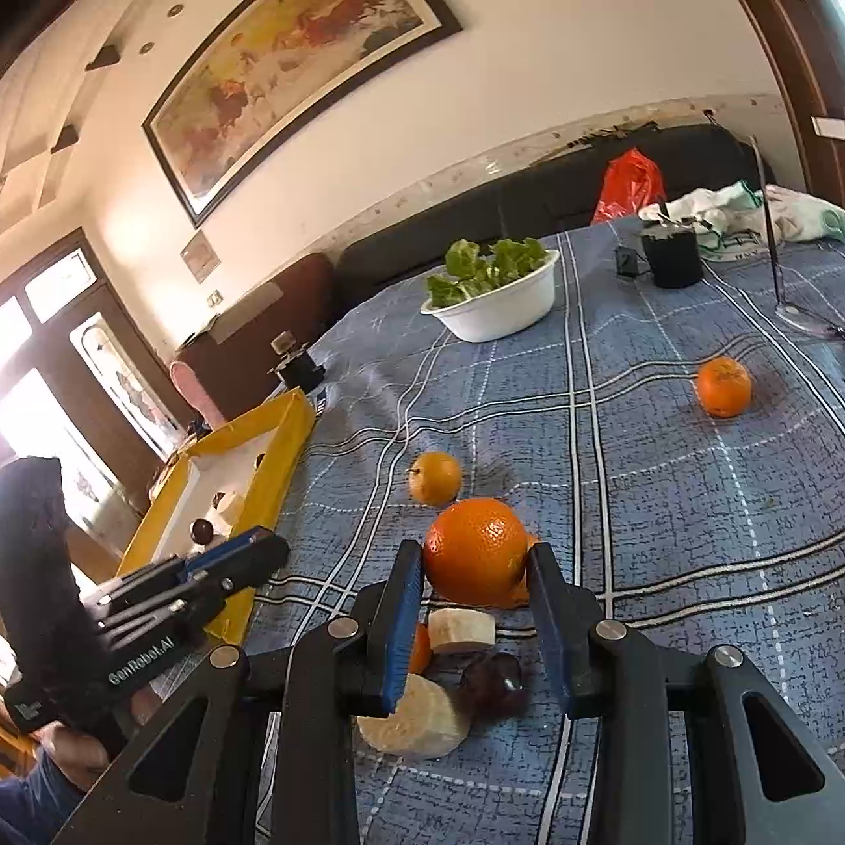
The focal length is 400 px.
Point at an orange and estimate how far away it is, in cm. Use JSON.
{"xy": [475, 546], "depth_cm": 11.3}
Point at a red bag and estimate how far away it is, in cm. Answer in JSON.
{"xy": [634, 183], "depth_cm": 75.5}
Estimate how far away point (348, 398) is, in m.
0.431
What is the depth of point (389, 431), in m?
0.346
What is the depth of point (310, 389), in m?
0.551
